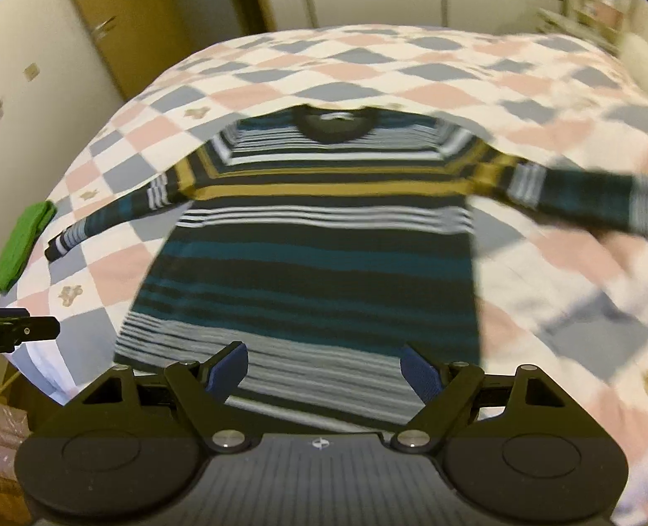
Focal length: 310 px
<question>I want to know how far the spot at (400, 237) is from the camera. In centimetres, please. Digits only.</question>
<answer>39.0</answer>
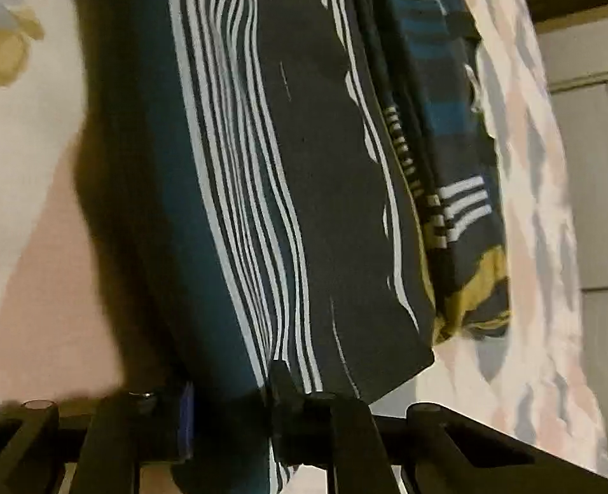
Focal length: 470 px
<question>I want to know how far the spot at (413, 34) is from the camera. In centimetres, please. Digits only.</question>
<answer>35.7</answer>
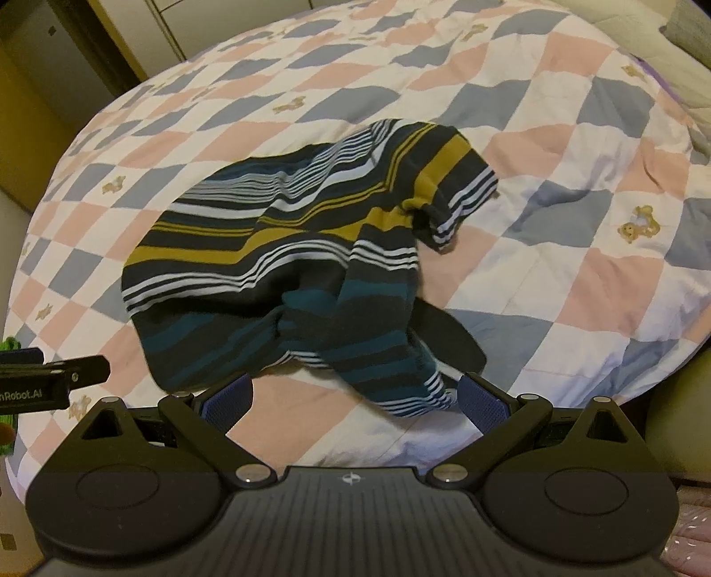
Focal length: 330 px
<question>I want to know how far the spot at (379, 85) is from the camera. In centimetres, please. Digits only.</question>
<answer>60.7</answer>
